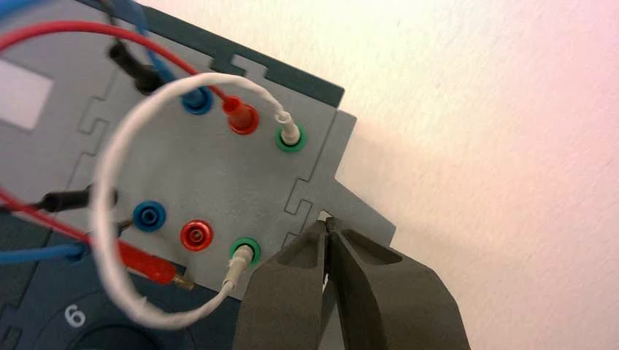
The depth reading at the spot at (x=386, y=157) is 16 cm.
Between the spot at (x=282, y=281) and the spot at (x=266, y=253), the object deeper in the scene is the spot at (x=266, y=253).
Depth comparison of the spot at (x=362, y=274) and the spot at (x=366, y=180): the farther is the spot at (x=366, y=180).
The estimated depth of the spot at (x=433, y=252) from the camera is 16 cm.
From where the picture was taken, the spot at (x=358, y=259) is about 9 cm away.
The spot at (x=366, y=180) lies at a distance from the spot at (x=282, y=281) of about 9 cm.
